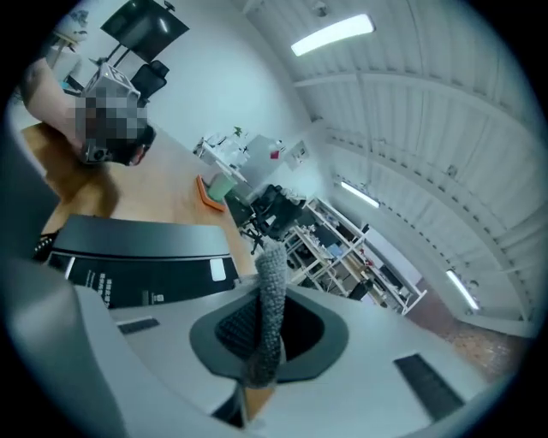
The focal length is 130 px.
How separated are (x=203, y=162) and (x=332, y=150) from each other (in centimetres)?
330.6

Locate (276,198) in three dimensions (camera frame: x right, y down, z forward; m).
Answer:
(0.042, -0.297, 2.005)

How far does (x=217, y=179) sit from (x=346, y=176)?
155.68 inches

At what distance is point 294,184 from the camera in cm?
333.2

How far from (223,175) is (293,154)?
2.767 m

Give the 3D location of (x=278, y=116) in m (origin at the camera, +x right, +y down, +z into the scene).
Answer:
(0.102, -1.945, 2.119)

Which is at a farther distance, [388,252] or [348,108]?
[388,252]

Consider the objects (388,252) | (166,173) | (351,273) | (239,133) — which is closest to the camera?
(166,173)

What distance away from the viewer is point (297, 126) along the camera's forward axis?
2.384 meters

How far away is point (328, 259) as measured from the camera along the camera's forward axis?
8.097 feet

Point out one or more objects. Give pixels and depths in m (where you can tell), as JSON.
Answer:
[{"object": "cloth", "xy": [271, 292], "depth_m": 0.084}, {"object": "phone", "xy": [138, 249]}]

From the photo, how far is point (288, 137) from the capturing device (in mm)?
2461

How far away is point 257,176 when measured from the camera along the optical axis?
2285mm

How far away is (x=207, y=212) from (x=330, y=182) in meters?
4.273

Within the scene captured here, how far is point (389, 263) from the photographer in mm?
2487

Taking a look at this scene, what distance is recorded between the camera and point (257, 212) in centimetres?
252.2

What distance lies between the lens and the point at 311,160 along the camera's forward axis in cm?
308.2

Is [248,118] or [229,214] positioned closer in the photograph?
[229,214]
